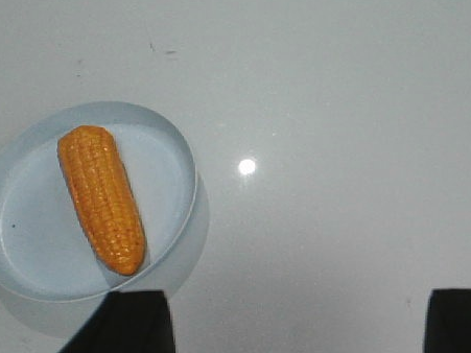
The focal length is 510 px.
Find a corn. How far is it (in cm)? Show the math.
Position in the image: (93, 168)
Endpoints: (79, 126), (128, 274)
Apparent size = sqrt((128 - 79)^2 + (274 - 126)^2) = 156 px
Physical size ≈ 13.0 cm
Depth = focal length * physical size / apparent size = 510 * 13.0 / 156 = 42.5 cm
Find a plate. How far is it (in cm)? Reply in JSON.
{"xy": [30, 241], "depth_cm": 42.4}
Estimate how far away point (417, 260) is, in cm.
39.4
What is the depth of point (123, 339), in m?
0.09
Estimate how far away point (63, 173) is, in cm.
41.7
